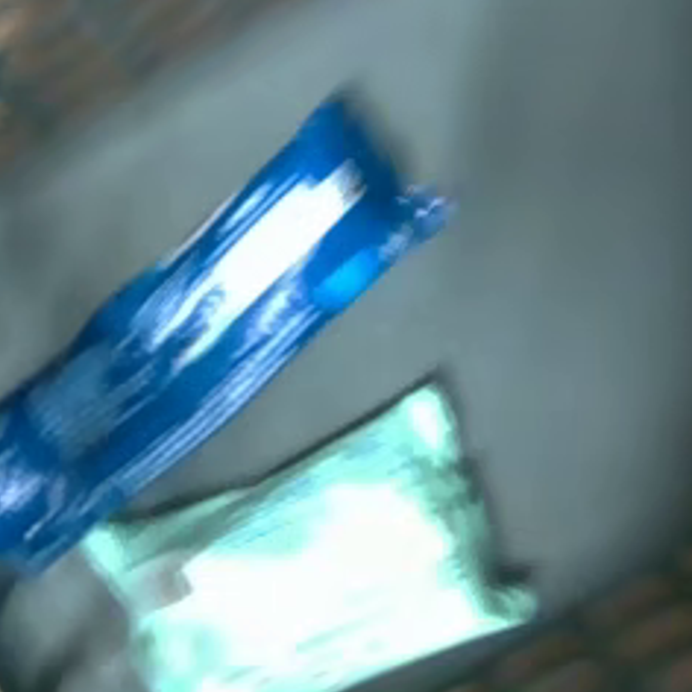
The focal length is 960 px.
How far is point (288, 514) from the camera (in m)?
0.310
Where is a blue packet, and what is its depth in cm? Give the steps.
Pixel: (209, 324)
Edges: (127, 289), (236, 412)
Span in pixels = √((236 - 127)² + (412 - 289)²) = 164 px
Actual span ≈ 5.5 cm
Distance = focal length · actual span / span in pixels = 960 · 5.5 / 164 = 32.2 cm
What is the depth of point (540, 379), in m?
0.334
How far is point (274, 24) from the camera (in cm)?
32.9
